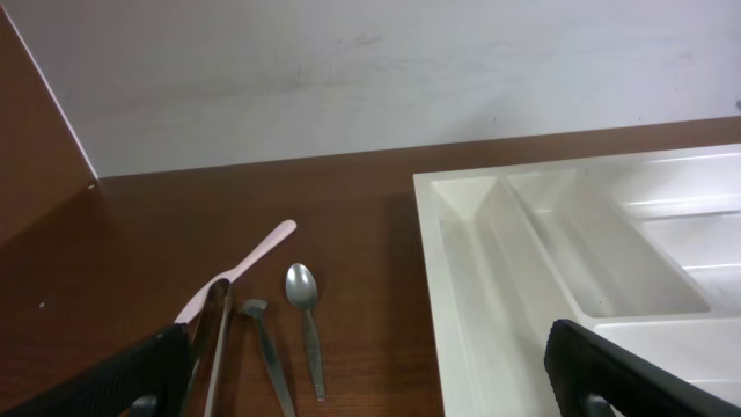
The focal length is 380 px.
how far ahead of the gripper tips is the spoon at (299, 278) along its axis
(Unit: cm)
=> 20.0
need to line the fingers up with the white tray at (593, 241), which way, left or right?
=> right
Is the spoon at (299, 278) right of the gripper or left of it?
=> left
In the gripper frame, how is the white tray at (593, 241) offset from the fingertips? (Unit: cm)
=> 21.3 right / 11.4 down / 23.9 forward
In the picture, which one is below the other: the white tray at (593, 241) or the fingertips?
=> the fingertips
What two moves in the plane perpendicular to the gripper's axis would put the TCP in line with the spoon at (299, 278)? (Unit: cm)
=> 6.4 left / 12.8 down
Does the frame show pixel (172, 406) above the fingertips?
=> no
